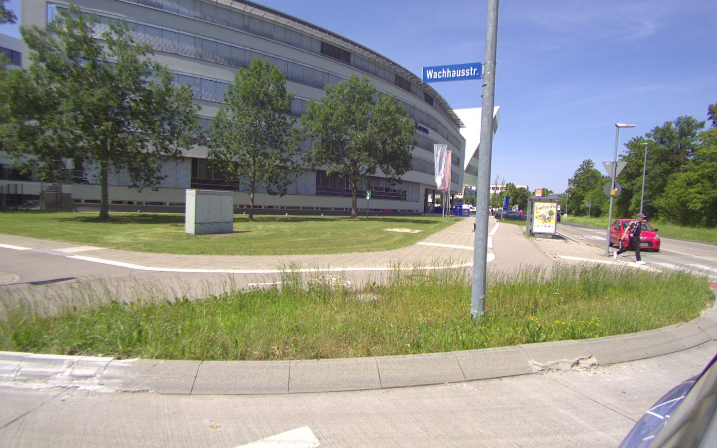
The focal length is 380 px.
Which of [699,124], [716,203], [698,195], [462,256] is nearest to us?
[462,256]

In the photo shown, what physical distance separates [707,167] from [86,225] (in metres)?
63.2

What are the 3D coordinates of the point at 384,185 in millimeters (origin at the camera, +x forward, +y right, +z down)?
(48807, 3353, -4639)

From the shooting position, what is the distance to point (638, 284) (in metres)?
6.94

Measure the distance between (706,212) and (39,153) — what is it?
68.6m

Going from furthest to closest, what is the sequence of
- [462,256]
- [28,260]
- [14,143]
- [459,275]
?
[14,143] > [462,256] > [28,260] > [459,275]

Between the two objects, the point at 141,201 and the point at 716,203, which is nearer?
the point at 141,201

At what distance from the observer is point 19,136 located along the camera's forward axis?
18206 millimetres

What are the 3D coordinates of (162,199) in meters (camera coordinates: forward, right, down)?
(32.13, -16.61, -1.99)

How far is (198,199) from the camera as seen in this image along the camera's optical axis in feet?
46.7

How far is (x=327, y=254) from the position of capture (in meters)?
10.9

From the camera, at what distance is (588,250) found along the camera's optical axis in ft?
51.9

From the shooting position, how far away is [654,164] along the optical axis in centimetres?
6399

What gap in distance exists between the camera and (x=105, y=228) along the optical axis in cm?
1660

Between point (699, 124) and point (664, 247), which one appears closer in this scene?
point (664, 247)

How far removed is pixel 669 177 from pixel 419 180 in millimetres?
42285

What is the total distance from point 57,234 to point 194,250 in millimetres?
6723

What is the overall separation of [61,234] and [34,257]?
203 inches

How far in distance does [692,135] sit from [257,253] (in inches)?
3015

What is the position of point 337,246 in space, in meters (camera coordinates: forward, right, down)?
(12.39, -0.70, 0.71)

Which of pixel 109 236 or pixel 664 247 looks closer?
pixel 109 236

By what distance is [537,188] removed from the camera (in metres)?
27.9

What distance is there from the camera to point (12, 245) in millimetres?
10757
